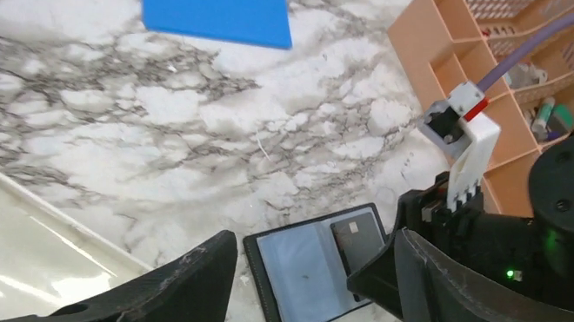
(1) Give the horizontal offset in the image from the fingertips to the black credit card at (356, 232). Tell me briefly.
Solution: For the black credit card at (356, 232): 0.030 m right.
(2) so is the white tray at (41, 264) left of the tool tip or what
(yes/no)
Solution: yes
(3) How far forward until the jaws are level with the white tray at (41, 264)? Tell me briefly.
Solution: 0.060 m ahead.
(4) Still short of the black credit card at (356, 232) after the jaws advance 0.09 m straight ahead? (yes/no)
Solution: yes
